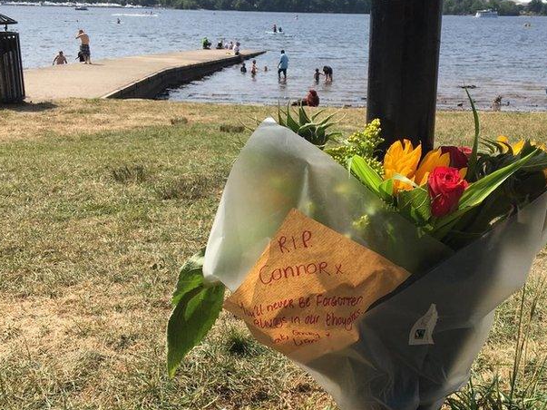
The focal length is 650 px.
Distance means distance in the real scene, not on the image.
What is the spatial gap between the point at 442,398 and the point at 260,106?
1402 centimetres

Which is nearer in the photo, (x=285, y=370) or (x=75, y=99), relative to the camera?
(x=285, y=370)

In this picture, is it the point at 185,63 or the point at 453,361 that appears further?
the point at 185,63

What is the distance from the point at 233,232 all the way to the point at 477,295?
2.18 feet

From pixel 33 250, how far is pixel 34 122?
283 inches

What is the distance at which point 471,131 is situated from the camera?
415 inches

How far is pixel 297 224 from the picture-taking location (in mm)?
1473

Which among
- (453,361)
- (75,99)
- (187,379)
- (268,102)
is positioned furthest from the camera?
(268,102)

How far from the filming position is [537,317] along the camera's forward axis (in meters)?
3.67

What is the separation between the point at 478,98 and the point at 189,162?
21750 mm

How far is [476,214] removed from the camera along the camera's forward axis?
5.33 feet

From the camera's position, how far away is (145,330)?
11.8 ft

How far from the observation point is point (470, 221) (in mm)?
1625

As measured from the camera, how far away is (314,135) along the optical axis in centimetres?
191

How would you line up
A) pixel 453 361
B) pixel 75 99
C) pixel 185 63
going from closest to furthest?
pixel 453 361
pixel 75 99
pixel 185 63

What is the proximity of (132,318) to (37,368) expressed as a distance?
0.65 metres

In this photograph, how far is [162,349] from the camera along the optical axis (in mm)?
3393

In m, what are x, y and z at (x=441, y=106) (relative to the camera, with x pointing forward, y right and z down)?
(23.66, 6.17, -3.63)

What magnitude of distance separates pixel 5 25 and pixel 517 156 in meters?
15.3

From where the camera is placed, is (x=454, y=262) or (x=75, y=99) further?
(x=75, y=99)

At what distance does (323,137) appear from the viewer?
1.92 metres

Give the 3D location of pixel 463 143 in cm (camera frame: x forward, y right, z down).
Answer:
(893, 264, -86)

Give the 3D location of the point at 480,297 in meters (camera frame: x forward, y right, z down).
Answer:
(1.68, 0.54, 0.25)
